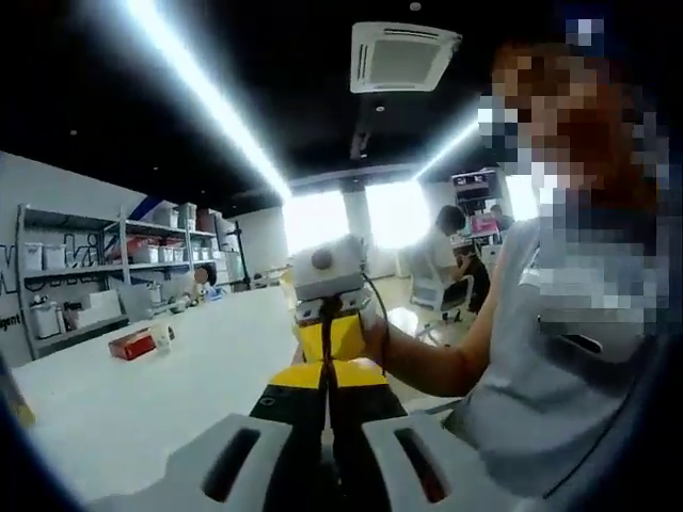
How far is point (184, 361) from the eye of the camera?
461 millimetres

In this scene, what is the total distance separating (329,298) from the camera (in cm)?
26.0

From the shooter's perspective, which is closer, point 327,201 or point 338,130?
point 338,130

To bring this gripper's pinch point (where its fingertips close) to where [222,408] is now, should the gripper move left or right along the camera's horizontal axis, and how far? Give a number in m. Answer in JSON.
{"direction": "left", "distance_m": 0.183}

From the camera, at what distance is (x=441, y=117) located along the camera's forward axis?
105.10 inches

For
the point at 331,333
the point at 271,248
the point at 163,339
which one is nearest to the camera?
the point at 331,333

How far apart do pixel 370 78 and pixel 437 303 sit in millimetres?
2147

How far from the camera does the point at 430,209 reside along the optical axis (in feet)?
16.76

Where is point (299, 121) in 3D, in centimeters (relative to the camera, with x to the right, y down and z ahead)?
(-49.6, -182.6, 256.3)

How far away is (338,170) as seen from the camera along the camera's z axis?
4561mm

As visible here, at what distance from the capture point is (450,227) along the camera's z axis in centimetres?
159.7

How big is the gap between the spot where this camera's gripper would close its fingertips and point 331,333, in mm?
52

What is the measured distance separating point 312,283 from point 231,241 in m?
2.38

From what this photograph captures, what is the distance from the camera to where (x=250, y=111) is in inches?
82.74

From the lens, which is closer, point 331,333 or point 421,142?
point 331,333

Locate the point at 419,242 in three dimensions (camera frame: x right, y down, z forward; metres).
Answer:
(0.664, -0.134, 1.726)

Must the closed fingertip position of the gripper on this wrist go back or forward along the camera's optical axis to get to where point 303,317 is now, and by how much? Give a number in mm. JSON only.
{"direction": "forward", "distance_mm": 109}

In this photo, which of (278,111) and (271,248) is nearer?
(278,111)

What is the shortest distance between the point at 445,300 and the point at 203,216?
464.2 centimetres

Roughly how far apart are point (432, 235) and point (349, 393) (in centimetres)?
175.0

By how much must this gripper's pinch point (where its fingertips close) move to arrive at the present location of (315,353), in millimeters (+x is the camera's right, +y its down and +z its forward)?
(-14, 23, 42)

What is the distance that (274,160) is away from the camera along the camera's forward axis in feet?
11.66

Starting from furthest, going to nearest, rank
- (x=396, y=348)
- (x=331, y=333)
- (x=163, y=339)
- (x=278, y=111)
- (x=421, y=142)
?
(x=421, y=142), (x=278, y=111), (x=163, y=339), (x=396, y=348), (x=331, y=333)

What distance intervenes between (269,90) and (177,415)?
2633 mm

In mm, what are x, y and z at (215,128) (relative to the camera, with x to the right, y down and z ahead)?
(-1514, -1626, 2169)

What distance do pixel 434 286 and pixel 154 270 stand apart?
3.78 m

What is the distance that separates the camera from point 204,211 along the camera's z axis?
420.5 cm
